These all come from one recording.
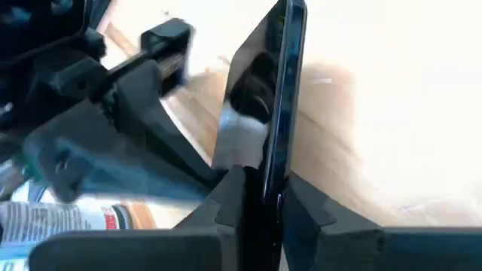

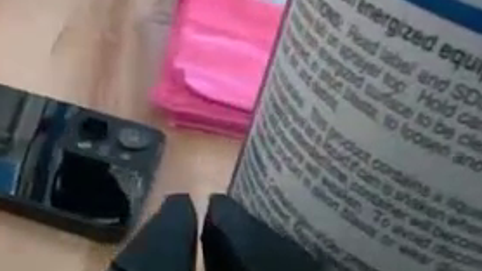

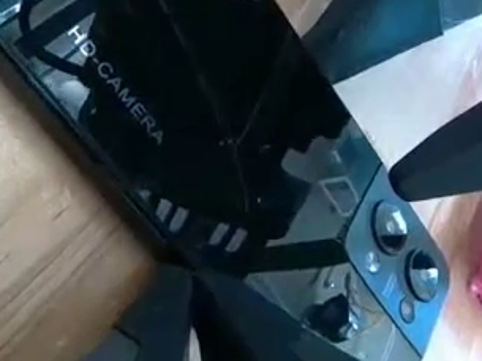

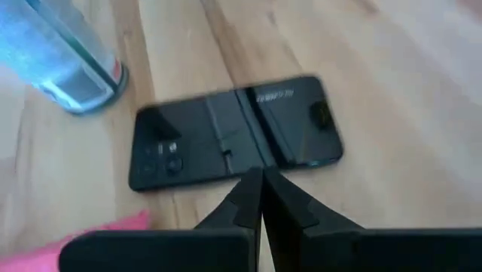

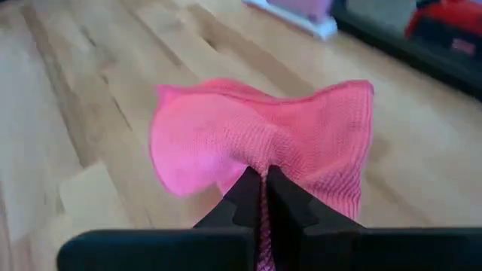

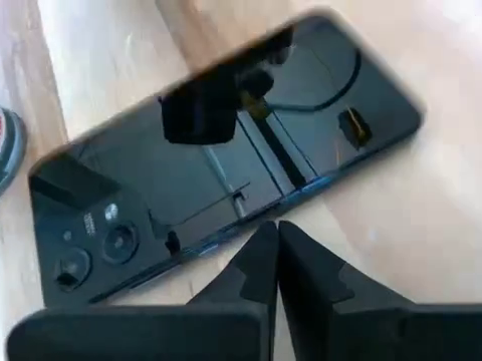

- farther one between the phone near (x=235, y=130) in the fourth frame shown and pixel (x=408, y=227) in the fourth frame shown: the phone near (x=235, y=130) in the fourth frame shown
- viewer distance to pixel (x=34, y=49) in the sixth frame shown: 20 cm
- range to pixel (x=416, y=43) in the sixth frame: 13 cm
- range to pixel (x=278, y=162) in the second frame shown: 9 cm
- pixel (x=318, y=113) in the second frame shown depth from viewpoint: 8 cm
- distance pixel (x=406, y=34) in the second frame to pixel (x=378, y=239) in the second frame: 3 cm
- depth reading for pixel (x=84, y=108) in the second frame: 28 cm
